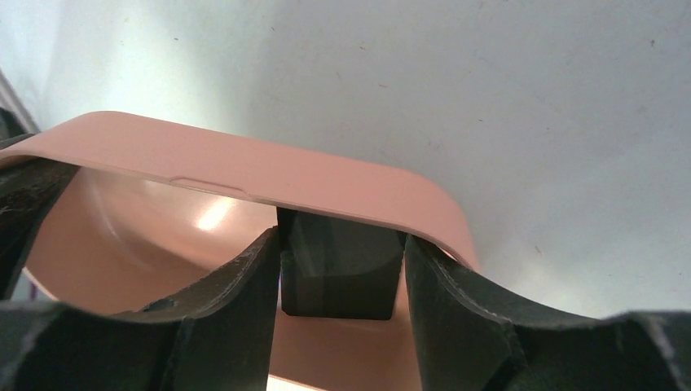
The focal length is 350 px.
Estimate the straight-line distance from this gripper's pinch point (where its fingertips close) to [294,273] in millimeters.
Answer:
31

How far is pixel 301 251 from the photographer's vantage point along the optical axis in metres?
0.15

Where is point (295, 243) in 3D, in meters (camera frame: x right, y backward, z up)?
(-0.023, -0.150, -0.020)

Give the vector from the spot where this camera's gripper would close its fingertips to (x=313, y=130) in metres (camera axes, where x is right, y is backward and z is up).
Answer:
(-0.016, -0.031, 0.050)

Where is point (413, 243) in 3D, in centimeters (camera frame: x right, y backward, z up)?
(2.3, -12.7, -1.7)

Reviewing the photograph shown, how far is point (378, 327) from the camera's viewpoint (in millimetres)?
177

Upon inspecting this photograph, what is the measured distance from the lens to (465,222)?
0.470ft

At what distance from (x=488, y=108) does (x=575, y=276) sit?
0.240ft

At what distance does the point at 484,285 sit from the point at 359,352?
100 mm

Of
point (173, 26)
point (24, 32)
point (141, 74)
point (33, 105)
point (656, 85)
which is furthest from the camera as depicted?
point (33, 105)

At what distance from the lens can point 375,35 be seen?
0.15 meters

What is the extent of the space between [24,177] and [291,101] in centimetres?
11.4

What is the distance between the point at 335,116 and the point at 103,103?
0.22m

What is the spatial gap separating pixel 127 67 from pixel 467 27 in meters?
0.24

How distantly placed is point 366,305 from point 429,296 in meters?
0.07

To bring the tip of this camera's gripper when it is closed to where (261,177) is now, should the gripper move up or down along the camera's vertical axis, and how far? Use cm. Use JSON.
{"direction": "up", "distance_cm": 2.3}

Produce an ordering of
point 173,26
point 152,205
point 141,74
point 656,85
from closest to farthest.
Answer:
point 656,85 < point 152,205 < point 173,26 < point 141,74

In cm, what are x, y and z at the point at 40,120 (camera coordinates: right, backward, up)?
(-30.5, -34.4, 7.4)

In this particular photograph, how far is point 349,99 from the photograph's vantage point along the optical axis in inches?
6.49

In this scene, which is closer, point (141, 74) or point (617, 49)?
point (617, 49)

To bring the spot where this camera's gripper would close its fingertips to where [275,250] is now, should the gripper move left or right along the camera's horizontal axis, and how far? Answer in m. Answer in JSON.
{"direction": "left", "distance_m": 0.025}

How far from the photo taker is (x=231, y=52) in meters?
0.20

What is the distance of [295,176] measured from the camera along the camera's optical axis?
0.12 m

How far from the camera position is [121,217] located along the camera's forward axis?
0.17 metres

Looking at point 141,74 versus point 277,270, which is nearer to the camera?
point 277,270

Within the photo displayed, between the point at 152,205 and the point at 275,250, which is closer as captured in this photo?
the point at 275,250

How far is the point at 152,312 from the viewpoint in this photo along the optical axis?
0.07 m
